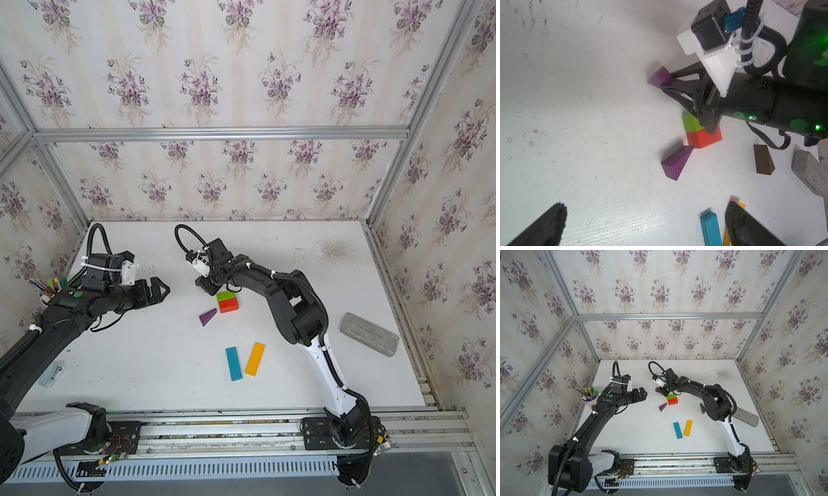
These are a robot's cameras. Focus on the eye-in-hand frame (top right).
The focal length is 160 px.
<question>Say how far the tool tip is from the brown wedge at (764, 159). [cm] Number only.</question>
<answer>39.6</answer>
